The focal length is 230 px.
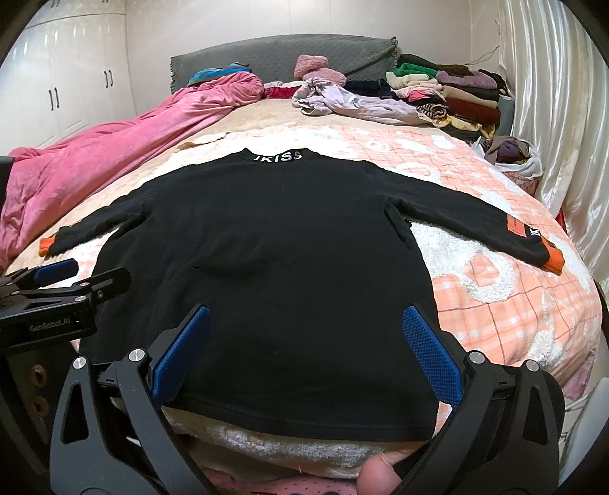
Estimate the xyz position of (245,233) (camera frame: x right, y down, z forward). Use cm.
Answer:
(-6.9, -1.1, 27.0)

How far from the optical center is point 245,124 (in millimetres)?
843

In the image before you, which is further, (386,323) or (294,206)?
(294,206)

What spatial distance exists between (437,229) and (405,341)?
170 millimetres

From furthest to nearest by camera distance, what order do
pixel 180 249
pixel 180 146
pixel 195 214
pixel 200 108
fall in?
pixel 200 108
pixel 180 146
pixel 195 214
pixel 180 249

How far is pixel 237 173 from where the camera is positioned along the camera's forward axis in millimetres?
398

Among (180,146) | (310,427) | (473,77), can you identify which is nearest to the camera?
(310,427)

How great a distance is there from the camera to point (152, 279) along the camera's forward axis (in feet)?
0.711

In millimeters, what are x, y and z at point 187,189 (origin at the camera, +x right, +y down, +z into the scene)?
(-202, -93, 364)

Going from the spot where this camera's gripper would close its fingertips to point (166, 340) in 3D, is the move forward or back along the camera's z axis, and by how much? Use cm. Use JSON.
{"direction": "back", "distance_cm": 5.5}

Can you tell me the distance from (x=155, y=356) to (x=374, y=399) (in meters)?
0.153

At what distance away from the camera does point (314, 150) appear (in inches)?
20.62

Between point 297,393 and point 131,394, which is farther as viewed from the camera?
point 297,393

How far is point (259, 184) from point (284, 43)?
6.782ft

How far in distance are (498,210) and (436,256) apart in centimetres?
21.8

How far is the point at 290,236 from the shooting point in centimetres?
26.7

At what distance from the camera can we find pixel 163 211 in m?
0.319

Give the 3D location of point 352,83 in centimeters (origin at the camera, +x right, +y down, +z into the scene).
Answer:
(39.7, -131.7, 159.3)

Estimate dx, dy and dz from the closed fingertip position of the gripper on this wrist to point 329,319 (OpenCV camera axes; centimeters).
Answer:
(2.0, 2.9, 6.2)

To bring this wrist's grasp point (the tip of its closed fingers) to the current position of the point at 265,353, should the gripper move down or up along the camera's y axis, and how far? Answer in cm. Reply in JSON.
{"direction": "down", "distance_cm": 5.1}

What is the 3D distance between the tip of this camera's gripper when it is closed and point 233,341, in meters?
0.087

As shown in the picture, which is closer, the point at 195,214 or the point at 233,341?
the point at 233,341

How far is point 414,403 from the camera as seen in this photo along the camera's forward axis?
136mm

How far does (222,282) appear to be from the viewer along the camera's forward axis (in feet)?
0.699

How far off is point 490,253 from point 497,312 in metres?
0.095

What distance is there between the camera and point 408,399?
0.456 feet

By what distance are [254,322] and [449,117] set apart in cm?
184.8
